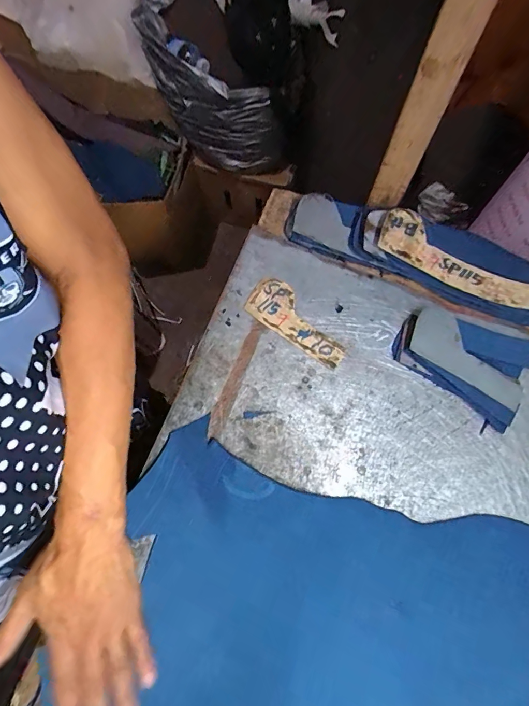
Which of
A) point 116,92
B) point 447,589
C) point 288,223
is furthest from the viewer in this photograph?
point 116,92

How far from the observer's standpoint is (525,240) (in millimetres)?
750

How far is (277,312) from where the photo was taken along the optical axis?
46.5 centimetres

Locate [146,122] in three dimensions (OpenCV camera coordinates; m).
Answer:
(-0.426, -0.832, 1.431)

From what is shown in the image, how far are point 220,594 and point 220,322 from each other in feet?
0.913

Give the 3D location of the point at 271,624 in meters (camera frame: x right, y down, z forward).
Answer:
(0.006, 0.252, 0.368)

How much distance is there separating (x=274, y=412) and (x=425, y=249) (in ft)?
0.832

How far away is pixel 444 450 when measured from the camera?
428 millimetres

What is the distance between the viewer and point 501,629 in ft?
1.208

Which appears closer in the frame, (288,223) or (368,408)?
(368,408)

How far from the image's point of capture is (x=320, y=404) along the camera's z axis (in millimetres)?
440

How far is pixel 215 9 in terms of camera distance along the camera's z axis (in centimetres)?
111.9

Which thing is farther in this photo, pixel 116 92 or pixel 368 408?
pixel 116 92

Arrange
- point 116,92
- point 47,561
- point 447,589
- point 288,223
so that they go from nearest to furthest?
point 47,561
point 447,589
point 288,223
point 116,92

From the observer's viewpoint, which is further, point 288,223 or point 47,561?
point 288,223

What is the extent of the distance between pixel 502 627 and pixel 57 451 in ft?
1.408

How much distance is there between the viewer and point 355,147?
1110 millimetres

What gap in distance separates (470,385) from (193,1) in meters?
1.310

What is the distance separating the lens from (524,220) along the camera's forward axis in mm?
722

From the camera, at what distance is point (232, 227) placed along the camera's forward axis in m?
1.564

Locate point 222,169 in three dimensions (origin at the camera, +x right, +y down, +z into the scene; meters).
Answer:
(-0.140, -0.609, 1.315)

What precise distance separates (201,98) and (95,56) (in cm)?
49.4

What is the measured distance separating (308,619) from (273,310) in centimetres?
31.5
